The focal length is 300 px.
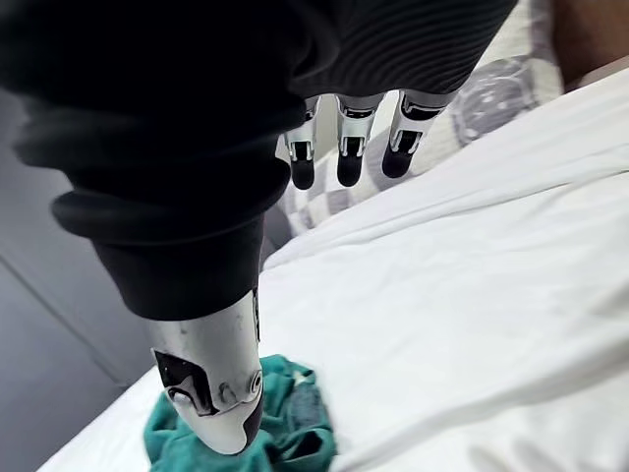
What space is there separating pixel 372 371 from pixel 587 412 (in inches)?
5.68

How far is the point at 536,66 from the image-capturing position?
1.889 ft

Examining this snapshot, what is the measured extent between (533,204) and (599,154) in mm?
70

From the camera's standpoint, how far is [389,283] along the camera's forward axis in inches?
15.01

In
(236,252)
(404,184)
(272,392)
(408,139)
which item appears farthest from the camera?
(404,184)

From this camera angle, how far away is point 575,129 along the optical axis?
0.352 m

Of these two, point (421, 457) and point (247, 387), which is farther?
point (421, 457)

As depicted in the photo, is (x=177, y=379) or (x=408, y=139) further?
(x=408, y=139)

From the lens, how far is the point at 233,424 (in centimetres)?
8.6

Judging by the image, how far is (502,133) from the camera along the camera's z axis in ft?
1.545

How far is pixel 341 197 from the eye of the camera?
0.825 metres

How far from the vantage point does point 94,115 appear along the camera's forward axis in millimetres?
43

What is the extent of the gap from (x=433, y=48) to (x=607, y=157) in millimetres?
331

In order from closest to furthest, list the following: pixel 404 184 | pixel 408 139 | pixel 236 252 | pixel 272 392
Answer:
pixel 236 252 → pixel 408 139 → pixel 272 392 → pixel 404 184

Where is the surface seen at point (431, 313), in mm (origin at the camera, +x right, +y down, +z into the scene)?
(115, 61, 274)

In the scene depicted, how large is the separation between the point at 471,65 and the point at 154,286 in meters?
0.095

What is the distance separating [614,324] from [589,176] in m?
0.150

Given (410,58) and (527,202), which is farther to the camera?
(527,202)

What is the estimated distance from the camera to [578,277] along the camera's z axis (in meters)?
0.228

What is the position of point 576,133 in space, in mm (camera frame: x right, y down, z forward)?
(316, -134, 345)

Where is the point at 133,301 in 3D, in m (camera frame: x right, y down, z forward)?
(-0.039, 0.012, 0.066)

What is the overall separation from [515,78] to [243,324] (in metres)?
0.770

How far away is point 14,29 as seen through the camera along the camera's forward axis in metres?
0.038
